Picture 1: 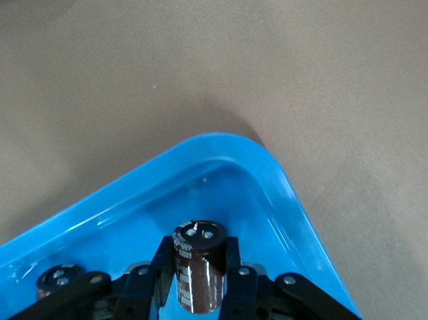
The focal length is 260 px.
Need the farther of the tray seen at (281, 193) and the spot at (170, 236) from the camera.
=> The spot at (170, 236).
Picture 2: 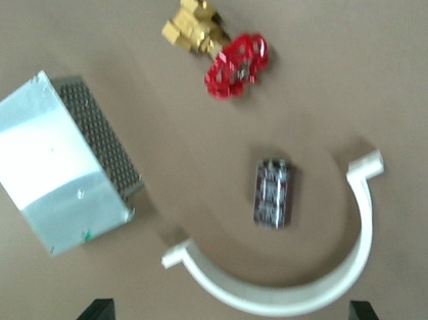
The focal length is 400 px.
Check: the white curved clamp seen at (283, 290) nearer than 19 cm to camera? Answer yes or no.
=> No.
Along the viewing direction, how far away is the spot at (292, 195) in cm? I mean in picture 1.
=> About 13.0 cm.
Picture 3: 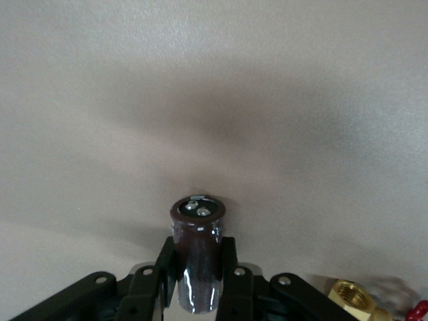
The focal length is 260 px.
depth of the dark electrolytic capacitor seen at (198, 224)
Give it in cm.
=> About 12.7 cm.
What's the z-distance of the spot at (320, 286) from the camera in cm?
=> About 17.8 cm.
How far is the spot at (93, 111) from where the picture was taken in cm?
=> About 14.0 cm.
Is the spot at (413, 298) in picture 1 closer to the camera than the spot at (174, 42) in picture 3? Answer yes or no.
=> No.
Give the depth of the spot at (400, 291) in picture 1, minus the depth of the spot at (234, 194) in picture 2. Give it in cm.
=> -17.0 cm.
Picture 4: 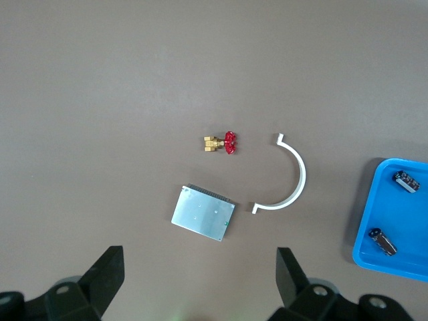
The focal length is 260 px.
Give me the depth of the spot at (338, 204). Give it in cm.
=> About 61.3 cm.
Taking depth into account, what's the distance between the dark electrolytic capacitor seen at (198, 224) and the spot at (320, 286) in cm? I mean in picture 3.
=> About 11.0 cm.
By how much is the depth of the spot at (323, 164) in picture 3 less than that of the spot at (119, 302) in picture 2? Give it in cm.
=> 25.4 cm.
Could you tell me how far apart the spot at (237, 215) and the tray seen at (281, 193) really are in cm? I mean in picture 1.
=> About 3.9 cm.
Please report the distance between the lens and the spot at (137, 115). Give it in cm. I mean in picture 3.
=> About 14.1 cm.
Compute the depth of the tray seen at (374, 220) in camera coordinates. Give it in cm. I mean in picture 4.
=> About 60.5 cm.
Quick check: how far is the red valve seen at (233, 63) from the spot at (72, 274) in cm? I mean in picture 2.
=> About 28.4 cm.
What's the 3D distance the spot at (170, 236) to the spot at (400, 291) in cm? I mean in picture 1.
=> About 14.6 cm.
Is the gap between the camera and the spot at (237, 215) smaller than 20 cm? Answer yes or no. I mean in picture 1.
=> Yes.
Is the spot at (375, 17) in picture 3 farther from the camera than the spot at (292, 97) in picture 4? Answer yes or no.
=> No.
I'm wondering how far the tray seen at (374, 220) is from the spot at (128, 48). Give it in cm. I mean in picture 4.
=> About 71.2 cm.
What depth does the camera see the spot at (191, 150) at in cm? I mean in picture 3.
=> About 14.7 cm.
